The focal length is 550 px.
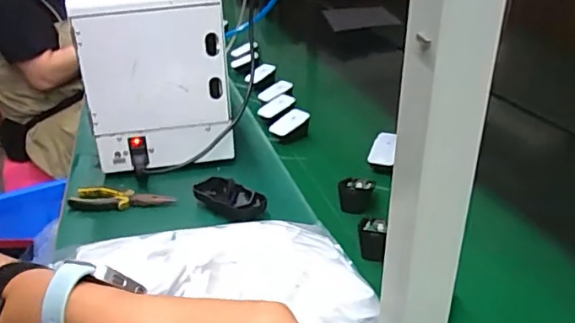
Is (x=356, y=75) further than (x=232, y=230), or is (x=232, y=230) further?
(x=356, y=75)

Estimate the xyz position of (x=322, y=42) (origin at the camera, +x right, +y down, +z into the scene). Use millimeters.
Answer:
(103, -378, 1803)

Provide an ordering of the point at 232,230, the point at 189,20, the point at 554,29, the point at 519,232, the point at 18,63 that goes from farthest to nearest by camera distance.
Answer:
the point at 554,29, the point at 18,63, the point at 189,20, the point at 519,232, the point at 232,230

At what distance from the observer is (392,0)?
2.26 metres

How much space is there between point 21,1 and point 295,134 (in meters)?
0.87

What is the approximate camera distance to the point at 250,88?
125.5cm

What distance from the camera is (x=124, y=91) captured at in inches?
31.77

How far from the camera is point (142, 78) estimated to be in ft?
2.65

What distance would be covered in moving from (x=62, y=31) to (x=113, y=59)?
0.75 metres

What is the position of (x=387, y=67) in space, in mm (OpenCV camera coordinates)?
(293, -283, 1721)

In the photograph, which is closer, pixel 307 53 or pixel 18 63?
pixel 18 63

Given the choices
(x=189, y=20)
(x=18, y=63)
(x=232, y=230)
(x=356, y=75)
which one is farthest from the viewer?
(x=356, y=75)

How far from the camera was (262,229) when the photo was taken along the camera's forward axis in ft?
1.90

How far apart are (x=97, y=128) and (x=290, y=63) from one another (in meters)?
1.08

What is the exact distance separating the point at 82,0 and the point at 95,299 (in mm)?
582

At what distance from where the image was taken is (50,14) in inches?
54.44

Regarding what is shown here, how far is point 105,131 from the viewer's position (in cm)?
81.4

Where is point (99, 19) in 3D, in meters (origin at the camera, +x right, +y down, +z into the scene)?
(-0.264, -0.198, 0.753)

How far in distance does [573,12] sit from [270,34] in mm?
979

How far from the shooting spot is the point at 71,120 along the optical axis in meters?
1.47

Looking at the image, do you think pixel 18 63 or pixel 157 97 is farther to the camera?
pixel 18 63

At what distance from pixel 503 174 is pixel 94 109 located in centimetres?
68.7

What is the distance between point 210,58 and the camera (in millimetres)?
806
